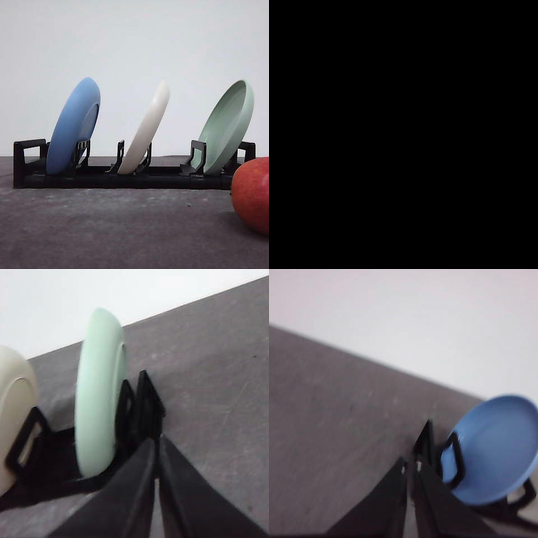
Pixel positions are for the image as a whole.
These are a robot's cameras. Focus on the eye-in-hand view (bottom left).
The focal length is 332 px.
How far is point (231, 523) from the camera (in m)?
0.072
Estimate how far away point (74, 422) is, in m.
0.549
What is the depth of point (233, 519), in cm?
7.3
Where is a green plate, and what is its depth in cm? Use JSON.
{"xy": [98, 392], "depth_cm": 30.8}
